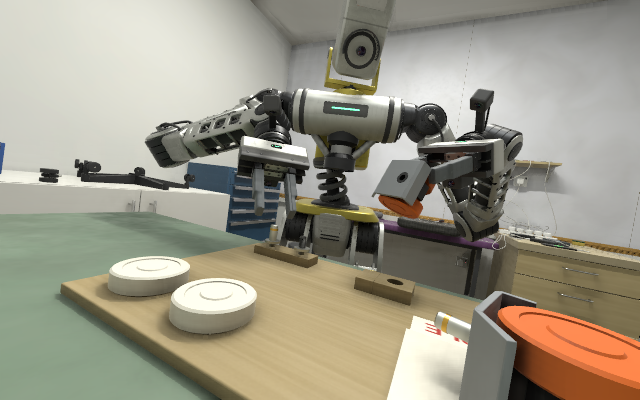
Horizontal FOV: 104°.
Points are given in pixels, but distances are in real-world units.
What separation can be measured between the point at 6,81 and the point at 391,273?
2904mm

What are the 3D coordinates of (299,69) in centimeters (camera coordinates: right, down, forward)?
(-24.8, -157.7, 304.3)

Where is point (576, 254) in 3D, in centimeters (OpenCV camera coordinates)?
(139.8, 29.7, 137.3)

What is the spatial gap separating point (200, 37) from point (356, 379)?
8.331ft

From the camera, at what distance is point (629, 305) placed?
4.232ft

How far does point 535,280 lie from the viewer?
145.4 cm

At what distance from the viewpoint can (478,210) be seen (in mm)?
566

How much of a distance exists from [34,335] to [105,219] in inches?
16.01

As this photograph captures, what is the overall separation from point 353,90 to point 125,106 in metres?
1.672

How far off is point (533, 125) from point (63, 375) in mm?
2794

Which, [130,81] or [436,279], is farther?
[436,279]

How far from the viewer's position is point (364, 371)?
151 mm

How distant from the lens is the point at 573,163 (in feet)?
6.421

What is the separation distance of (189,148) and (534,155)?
2.555 meters

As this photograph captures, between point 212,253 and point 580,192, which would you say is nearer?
point 212,253

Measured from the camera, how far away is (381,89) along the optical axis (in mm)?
2612

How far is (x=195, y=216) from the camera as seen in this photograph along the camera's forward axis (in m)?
1.445

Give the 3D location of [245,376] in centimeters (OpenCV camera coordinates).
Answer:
(-4.0, 9.4, 13.4)

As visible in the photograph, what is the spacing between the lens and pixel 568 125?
197.5cm

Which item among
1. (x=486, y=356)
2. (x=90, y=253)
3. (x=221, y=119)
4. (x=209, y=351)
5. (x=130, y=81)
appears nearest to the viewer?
(x=486, y=356)

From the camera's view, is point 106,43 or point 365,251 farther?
point 106,43

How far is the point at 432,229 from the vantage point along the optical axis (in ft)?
6.122

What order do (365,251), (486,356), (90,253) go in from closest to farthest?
(486,356)
(90,253)
(365,251)
